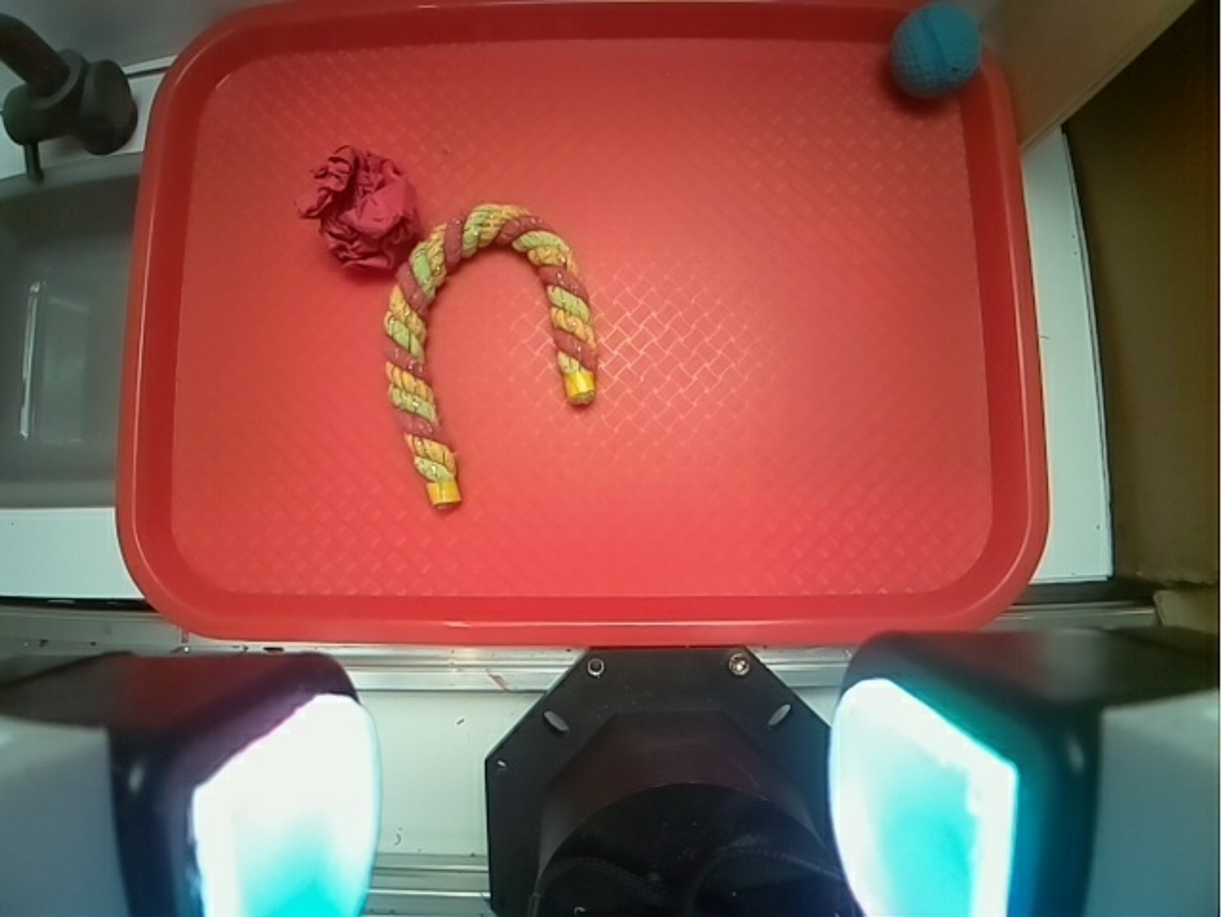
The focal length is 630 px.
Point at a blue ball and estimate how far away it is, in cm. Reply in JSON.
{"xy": [940, 46], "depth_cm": 25.9}
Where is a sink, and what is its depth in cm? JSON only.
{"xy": [56, 362], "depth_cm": 29.5}
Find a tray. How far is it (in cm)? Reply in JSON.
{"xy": [800, 575], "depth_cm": 27.3}
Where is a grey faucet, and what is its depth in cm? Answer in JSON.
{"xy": [56, 96], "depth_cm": 26.8}
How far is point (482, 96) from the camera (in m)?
0.29
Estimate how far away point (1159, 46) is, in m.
0.22
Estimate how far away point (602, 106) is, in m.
0.29
